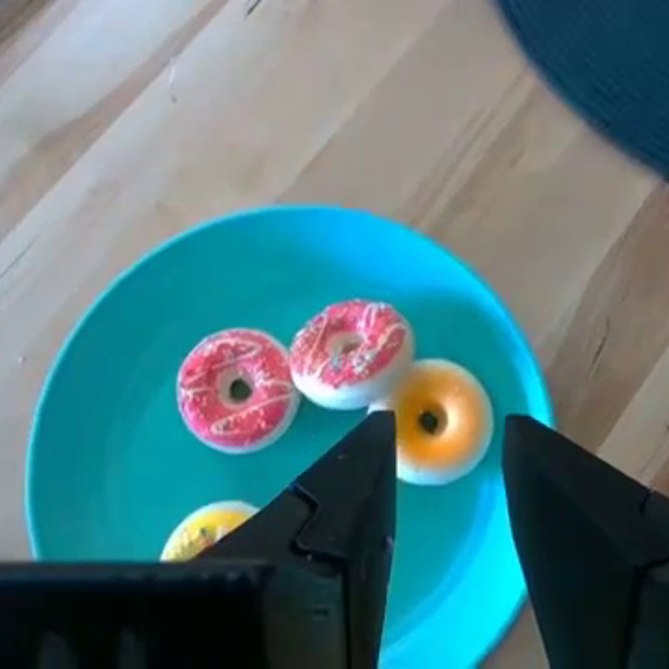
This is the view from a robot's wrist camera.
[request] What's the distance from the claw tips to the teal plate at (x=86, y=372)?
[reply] About 20 cm.
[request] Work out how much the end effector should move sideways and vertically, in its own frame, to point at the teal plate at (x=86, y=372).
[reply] 15 cm left, 4 cm down.
